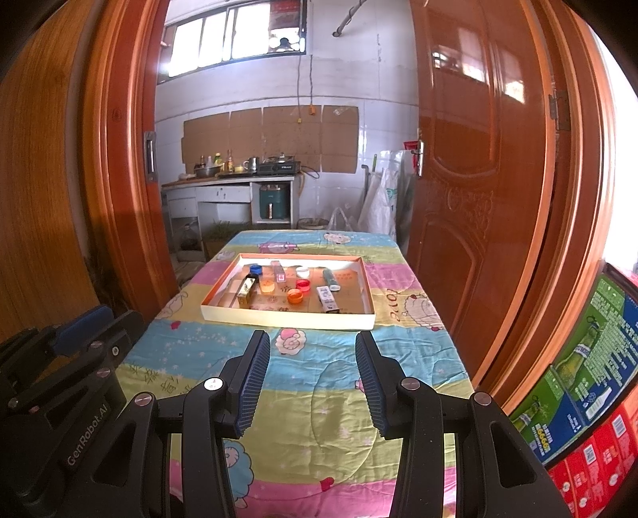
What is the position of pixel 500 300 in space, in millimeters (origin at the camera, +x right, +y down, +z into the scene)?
(494, 73, 518)

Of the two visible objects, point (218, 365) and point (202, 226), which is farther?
point (202, 226)

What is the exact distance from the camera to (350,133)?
1.993 meters

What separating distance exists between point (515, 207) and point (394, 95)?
202.5 cm

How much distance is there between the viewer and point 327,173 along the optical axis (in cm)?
216.9

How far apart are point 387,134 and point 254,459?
7.975 ft

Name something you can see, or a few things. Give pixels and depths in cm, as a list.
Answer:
- blue cap (255,269): 56.3 cm
- white box (327,298): 45.3 cm
- orange cap (295,296): 46.7 cm
- white cap (302,271): 55.4 cm

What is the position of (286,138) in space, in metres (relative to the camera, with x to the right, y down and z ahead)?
(-0.268, -1.258, 2.044)

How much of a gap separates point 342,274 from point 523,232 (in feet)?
1.521

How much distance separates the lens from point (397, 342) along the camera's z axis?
0.366 metres

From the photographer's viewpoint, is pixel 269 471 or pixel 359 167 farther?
pixel 359 167

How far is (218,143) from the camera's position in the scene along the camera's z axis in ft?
6.814

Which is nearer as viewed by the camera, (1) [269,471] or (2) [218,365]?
(1) [269,471]

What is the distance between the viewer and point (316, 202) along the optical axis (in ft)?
7.460

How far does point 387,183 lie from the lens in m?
1.495

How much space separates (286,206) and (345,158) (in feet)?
2.467

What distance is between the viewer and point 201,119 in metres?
1.961

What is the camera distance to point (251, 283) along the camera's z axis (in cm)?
48.6
